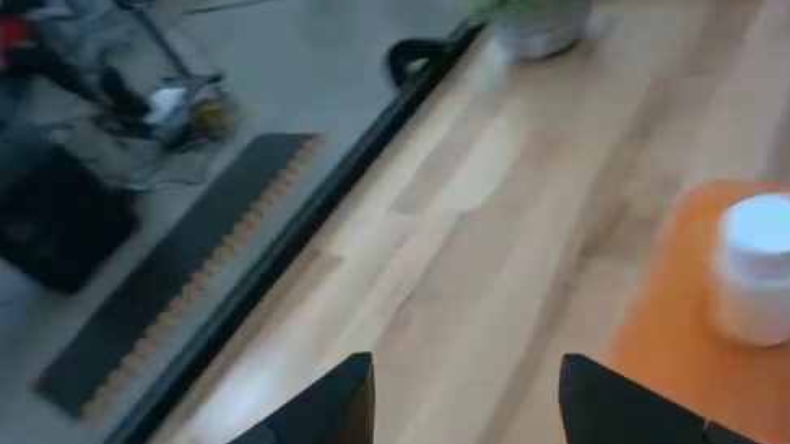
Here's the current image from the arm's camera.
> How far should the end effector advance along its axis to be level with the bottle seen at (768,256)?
Approx. 13.3 centimeters.
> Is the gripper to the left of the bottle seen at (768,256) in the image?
Yes.
